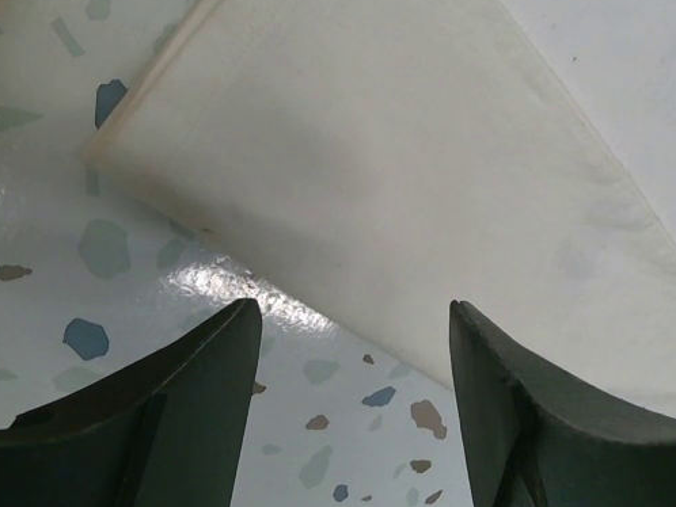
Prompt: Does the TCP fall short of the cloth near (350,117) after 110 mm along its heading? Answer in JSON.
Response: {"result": false}

